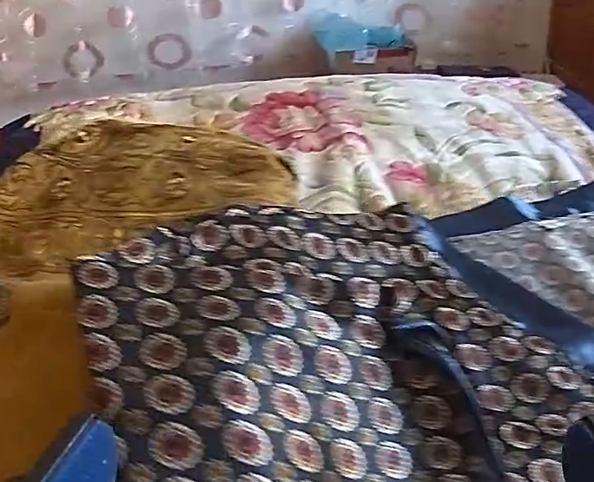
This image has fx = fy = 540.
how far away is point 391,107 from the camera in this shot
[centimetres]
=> Roughly 118.3 cm from the viewpoint.
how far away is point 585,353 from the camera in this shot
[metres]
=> Depth: 0.244 m.
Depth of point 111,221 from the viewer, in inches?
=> Its depth is about 10.8 in.
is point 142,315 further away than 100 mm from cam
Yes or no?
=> yes
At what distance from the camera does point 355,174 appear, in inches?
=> Somewhere near 36.3 in.
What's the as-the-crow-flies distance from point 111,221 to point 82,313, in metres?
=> It's about 0.095 m.
